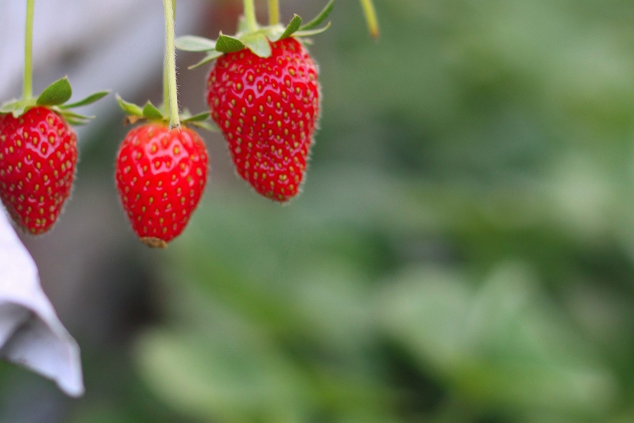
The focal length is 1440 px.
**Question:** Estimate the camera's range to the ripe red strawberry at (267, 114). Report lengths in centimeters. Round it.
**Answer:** The ripe red strawberry at (267, 114) sits about 38 cm away.

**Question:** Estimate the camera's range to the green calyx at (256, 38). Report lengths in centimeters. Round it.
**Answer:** The green calyx at (256, 38) sits about 39 cm away.

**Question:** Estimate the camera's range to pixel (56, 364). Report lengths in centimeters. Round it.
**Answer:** Pixel (56, 364) sits about 33 cm away.

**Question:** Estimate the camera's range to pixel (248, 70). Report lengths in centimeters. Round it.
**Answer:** Pixel (248, 70) sits about 39 cm away.

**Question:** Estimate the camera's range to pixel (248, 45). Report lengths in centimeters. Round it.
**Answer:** Pixel (248, 45) sits about 38 cm away.

